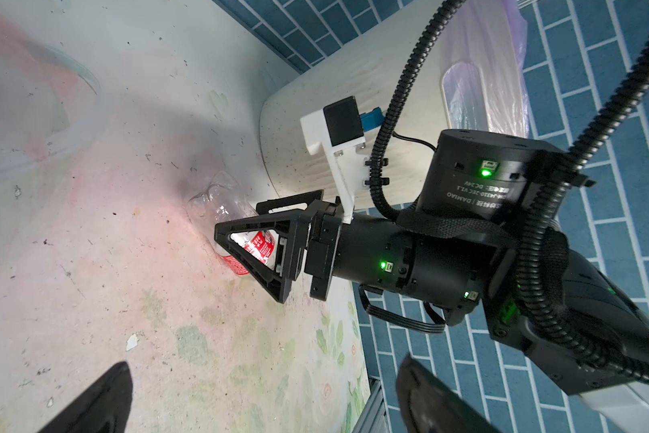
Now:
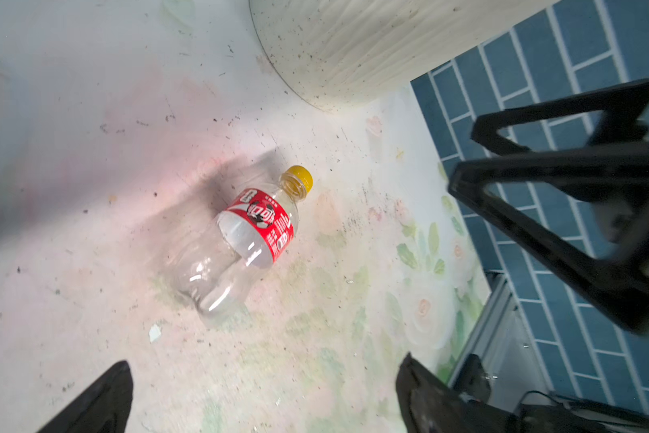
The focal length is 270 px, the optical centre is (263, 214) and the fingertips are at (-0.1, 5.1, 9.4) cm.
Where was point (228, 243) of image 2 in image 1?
[207, 282]
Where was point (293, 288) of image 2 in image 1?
[243, 339]
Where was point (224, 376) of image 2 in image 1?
[174, 406]
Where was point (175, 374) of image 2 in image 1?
[136, 389]
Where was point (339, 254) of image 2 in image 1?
[278, 322]
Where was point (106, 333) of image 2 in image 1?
[93, 328]
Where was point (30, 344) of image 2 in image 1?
[27, 315]
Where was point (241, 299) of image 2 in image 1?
[204, 335]
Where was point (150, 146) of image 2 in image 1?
[175, 183]
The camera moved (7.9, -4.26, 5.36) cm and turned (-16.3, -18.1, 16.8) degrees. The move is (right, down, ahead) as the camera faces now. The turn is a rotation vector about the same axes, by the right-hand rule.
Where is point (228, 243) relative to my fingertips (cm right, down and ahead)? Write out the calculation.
In image 1: (207, 282)
Lens distortion: small
Corrected for the turn = (207, 282) rotated by (16.3, 18.1, -16.8) degrees = (303, 204)
Shift in x = 303 − 228 = 75 px
Pixels from centre = 303 − 263 = 40 px
Depth = (focal length × move right − pixels from centre × move ahead) / shift = (270 × 7.9 − 40 × 5.36) / 75 = (2133 − 214.4) / 75 = 1918.6 / 75 = 25.6 cm
Right of the camera ≈ -3.3 cm
Down from the camera ≈ 2.6 cm
Offset = (right, down, depth) − fingertips = (-3.3, 2.6, 25.6) − (-0.1, 5.1, 9.4) = (-3.2, -2.5, 16.2) cm
Would closing now pinch that exact spot? no
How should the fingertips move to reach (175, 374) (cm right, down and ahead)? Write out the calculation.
In image 1: (136, 389)
Lens distortion: small
Corrected for the turn = (136, 389) rotated by (16.3, 18.1, -16.8) degrees = (273, 300)
Shift in x = 273 − 175 = 98 px
Pixels from centre = 273 − 263 = 10 px
Depth = (focal length × move right − pixels from centre × move ahead) / shift = (270 × 7.9 − 10 × 5.36) / 98 = (2133 − 53.6) / 98 = 2079.4 / 98 = 21.2 cm
Right of the camera ≈ -6.9 cm
Down from the camera ≈ 11.6 cm
Offset = (right, down, depth) − fingertips = (-6.9, 11.6, 21.2) − (-0.1, 5.1, 9.4) = (-6.8, 6.5, 11.8) cm
Would closing now pinch that exact spot? no
